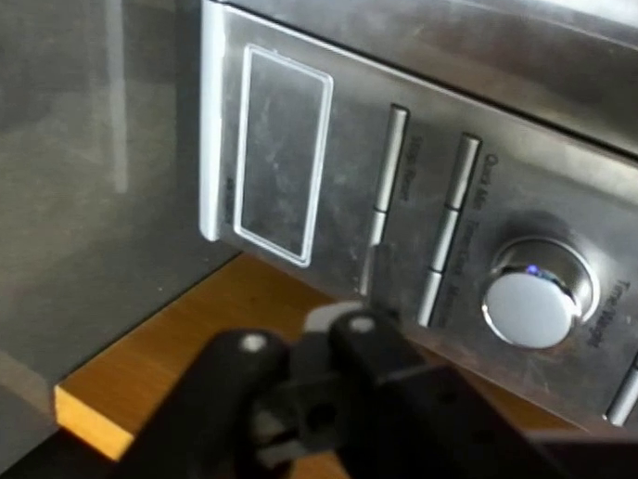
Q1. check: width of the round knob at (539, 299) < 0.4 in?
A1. No.

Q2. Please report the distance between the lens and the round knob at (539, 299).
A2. 17.1 cm.

